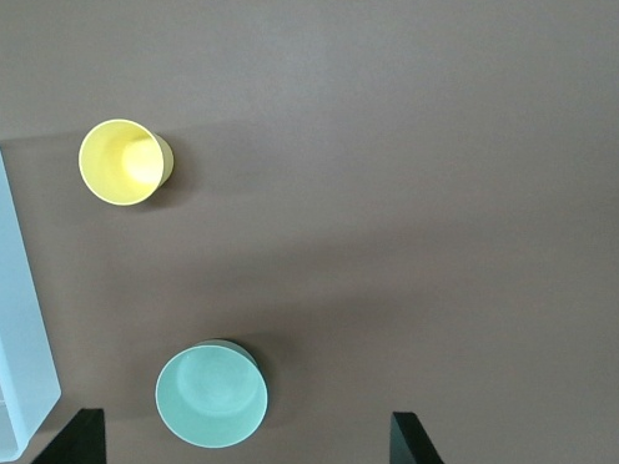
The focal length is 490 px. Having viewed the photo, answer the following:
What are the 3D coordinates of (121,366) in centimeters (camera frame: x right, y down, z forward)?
(-21.9, 15.7, 54.9)

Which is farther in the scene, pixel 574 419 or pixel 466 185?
pixel 574 419

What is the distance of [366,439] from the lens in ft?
1.890

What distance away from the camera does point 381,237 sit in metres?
0.532

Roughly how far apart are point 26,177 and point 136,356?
0.764ft

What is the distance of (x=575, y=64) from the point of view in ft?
1.661

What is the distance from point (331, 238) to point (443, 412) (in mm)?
248

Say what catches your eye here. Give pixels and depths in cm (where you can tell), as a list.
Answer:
- cup (126, 164): 50.5 cm
- clear bin (4, 293)

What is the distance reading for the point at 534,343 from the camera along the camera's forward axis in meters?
0.561

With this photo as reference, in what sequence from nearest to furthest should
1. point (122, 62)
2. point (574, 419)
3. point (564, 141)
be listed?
1. point (122, 62)
2. point (564, 141)
3. point (574, 419)

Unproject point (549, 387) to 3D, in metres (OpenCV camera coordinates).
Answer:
(0.277, 0.180, 0.571)

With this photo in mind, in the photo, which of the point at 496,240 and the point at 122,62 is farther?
the point at 496,240

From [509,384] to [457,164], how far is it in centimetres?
26.4

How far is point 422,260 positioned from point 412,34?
0.772 ft

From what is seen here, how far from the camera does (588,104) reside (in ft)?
1.687

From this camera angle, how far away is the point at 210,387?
0.560 meters

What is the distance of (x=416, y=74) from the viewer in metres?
0.502

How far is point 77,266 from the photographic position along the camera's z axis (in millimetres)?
525
